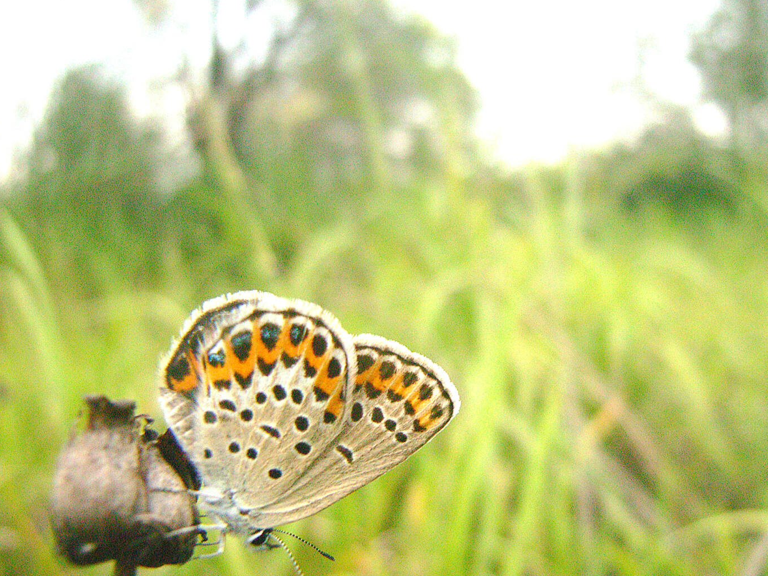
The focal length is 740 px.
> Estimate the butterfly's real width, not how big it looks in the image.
Approximately 18 mm.
